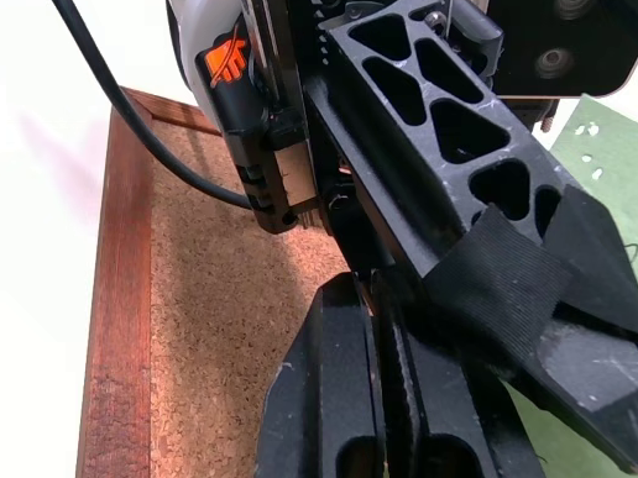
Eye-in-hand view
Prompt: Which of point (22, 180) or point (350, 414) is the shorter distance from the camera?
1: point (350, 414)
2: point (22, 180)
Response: 1

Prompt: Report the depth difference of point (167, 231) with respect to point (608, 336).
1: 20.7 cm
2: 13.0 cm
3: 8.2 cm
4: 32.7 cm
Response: 2

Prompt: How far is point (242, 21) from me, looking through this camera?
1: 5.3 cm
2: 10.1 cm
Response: 2

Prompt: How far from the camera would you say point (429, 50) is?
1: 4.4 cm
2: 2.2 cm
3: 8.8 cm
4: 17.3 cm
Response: 3

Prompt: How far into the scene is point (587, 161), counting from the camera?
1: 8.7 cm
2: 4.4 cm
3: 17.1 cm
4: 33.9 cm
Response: 1

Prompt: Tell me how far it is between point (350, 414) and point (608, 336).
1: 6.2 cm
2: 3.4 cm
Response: 2

